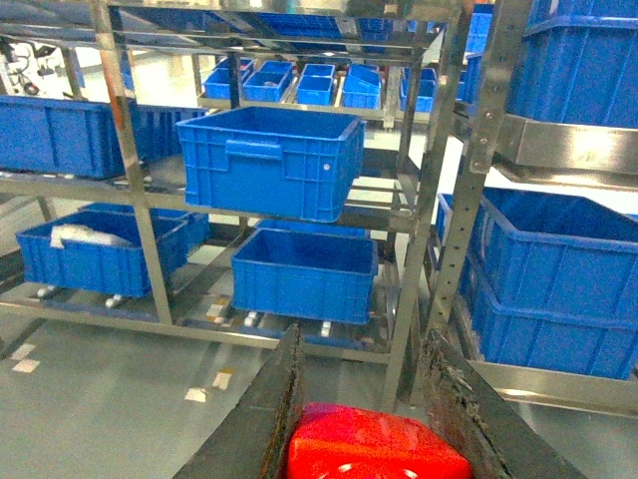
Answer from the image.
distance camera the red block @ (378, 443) 0.071 m, roughly.
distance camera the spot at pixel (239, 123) 1.031 m, roughly.
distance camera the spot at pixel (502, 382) 0.962 m, roughly.
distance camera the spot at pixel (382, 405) 1.201 m, roughly.
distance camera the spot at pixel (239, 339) 1.147 m, roughly.
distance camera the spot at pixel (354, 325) 1.235 m, roughly.
